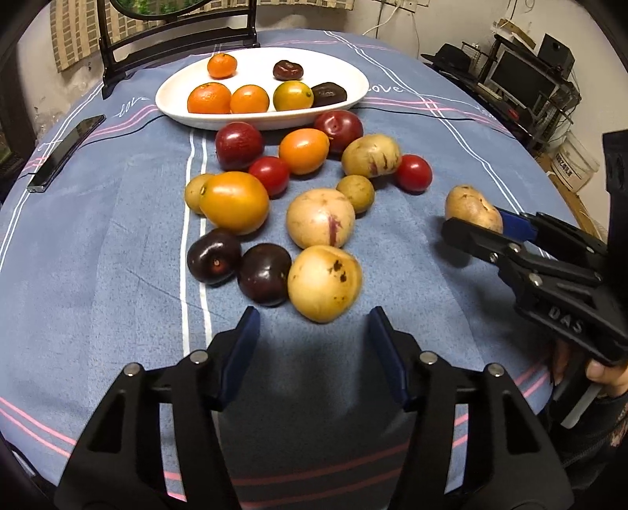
Prompt: Can you estimate how wide the yellow spotted fruit at (324,283) actually is? (in centimeters)
Response: 3.4

Prompt: Please report the distance between the lens and the white oval dish at (353,84). (in centimeters)
Response: 24.5

Prompt: i need the depth for the yellow spotted fruit at (324,283)
(in centimeters)
Response: 10.2

Prompt: I need the actual distance from the yellow spotted fruit at (324,283) to the white oval dish at (353,84), not the on-screen one. (in centimeters)
Response: 26.4

